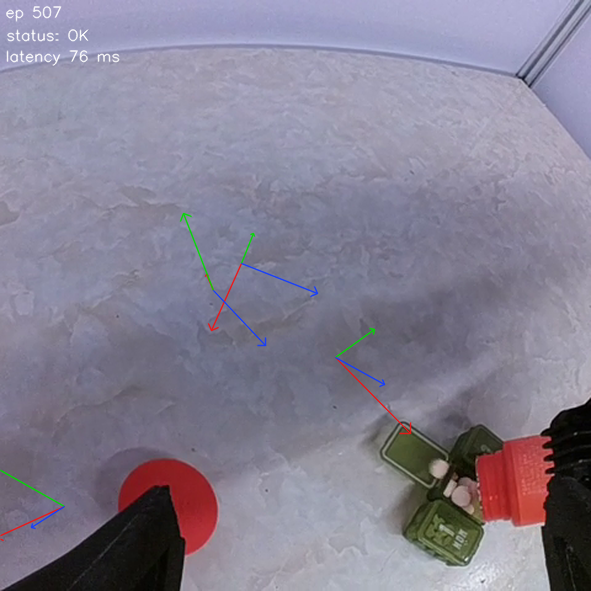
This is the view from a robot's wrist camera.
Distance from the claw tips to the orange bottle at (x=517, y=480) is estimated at 145 mm.
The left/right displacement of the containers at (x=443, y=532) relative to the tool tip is 50 mm right.
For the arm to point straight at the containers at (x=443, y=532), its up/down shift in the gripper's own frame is 133 mm down.
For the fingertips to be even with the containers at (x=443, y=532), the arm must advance 77 mm.
